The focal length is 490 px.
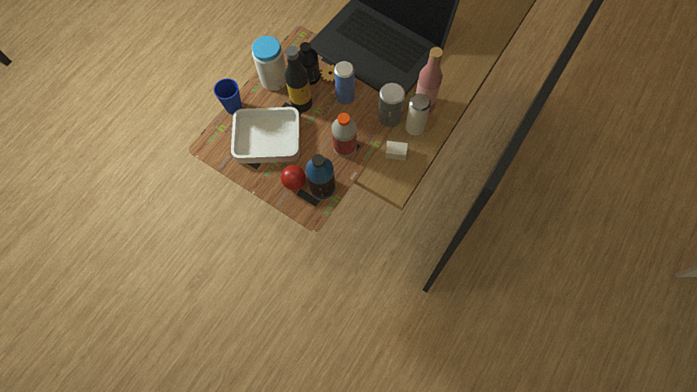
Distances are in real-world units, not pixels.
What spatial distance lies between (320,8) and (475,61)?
115.2cm

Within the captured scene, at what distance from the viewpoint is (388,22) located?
4.878ft

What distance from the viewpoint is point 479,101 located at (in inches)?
83.61

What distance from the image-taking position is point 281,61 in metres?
1.316

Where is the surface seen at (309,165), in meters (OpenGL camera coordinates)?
(-0.093, 0.074, -1.172)

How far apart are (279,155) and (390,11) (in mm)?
568

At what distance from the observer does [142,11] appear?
235.3cm

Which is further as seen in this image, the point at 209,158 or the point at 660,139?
the point at 660,139

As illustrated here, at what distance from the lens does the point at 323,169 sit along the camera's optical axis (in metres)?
1.161

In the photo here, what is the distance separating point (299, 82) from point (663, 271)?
1.538 m

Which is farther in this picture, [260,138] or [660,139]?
[660,139]

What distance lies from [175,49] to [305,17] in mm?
626

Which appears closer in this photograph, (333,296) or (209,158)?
(209,158)

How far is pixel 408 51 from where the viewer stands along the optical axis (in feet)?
4.731

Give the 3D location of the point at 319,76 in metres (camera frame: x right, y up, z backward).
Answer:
(-0.085, 0.348, -1.414)

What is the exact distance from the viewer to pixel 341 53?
144.5 cm

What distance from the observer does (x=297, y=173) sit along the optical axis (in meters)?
1.245
